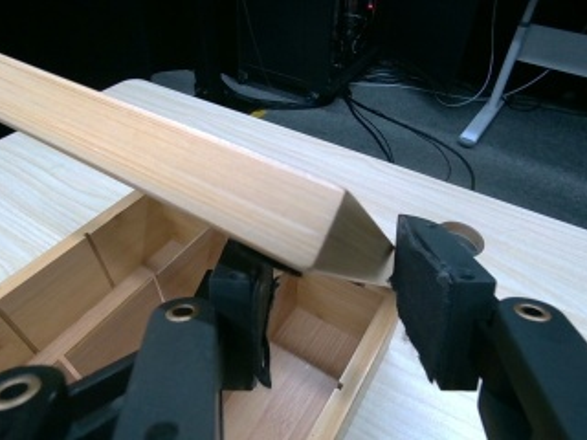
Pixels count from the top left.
distance camera the spot at pixel (494, 204) About 437 mm
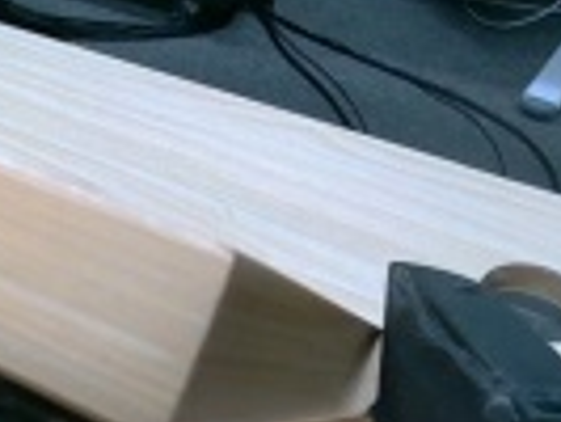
distance camera the spot at pixel (322, 78) About 1819 mm
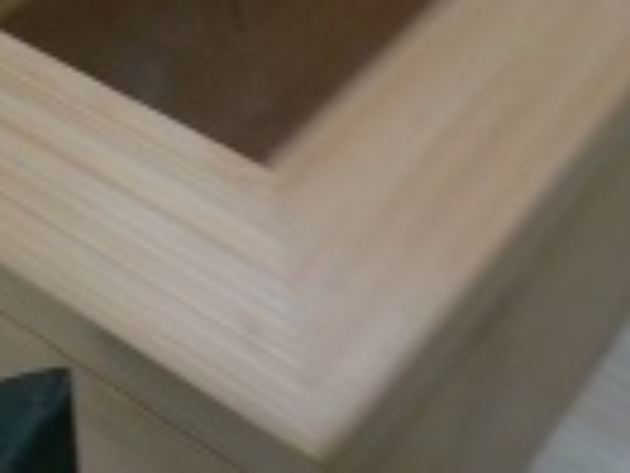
distance camera the spot at pixel (274, 21) About 203 mm
